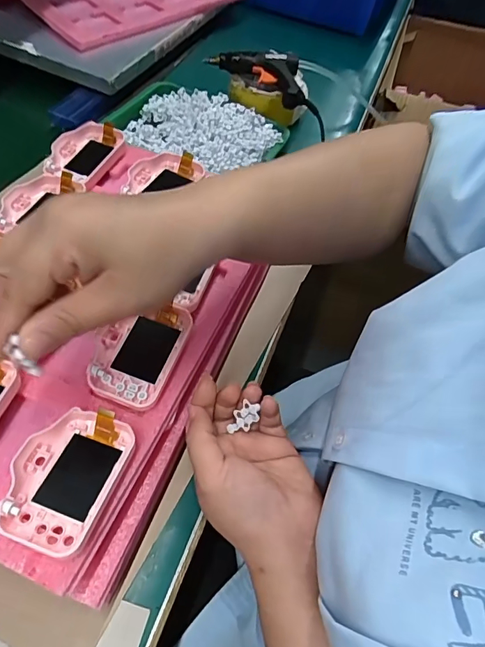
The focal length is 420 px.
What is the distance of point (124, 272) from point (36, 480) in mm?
141

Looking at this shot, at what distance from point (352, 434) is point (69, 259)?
0.181 metres

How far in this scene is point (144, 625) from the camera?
0.260 metres

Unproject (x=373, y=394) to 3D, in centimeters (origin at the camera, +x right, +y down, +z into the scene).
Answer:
(7.6, 4.3, 25.1)

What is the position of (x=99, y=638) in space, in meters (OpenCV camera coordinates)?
(-0.093, 0.205, 0.250)

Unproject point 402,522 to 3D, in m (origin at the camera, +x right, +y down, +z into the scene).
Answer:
(0.080, 0.101, 0.209)

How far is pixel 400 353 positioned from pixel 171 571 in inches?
8.48

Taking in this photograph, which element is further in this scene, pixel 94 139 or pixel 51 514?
pixel 94 139

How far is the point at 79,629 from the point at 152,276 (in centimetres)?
23.3

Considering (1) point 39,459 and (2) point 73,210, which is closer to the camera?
(2) point 73,210

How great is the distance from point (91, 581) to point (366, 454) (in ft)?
0.590

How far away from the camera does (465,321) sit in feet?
0.742

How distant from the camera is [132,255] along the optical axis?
0.655 feet

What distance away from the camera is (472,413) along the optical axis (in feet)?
0.696

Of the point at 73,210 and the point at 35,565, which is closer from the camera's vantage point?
the point at 73,210

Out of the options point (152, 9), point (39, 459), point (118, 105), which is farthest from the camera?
point (152, 9)

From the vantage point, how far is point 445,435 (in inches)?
8.47

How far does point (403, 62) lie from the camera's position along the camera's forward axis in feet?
3.447

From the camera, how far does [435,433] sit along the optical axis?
21.8 cm

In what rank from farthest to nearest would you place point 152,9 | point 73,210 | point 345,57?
point 345,57, point 152,9, point 73,210

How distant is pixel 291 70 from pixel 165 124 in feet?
0.626

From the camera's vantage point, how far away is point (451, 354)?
0.740 ft

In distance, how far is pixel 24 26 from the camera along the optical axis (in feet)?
2.094
